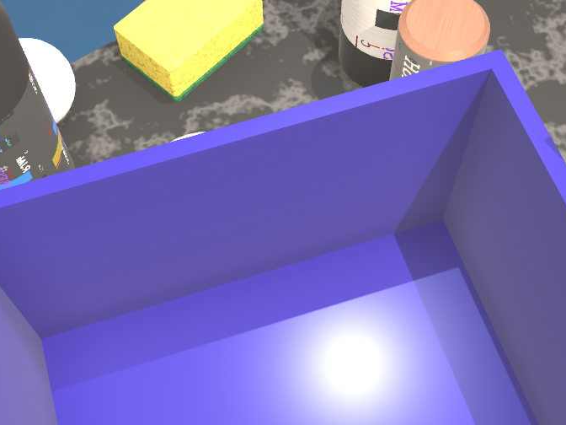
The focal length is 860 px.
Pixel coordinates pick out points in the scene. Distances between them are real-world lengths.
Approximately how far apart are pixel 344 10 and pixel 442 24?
116mm

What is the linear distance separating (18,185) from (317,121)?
0.498 feet

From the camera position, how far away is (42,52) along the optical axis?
591mm

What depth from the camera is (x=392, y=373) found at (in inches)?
21.33

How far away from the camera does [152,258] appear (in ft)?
1.662

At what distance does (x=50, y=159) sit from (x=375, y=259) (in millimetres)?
221

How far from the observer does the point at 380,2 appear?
56.2 centimetres

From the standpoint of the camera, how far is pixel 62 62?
60.2cm

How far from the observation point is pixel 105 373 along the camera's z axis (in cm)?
54.4

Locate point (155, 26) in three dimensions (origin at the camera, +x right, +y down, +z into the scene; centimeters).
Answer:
(-9.3, -13.6, 62.7)

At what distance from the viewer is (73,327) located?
556 mm

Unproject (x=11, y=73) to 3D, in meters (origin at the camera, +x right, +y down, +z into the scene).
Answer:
(-0.143, -0.073, 0.447)

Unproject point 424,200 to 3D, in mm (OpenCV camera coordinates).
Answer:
(90, -8, 556)

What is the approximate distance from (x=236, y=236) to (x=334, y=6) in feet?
0.835

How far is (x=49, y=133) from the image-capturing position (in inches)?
20.13

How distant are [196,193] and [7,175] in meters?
0.122

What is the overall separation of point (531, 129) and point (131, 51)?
32.3 centimetres

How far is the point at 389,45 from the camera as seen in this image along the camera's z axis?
0.596 m
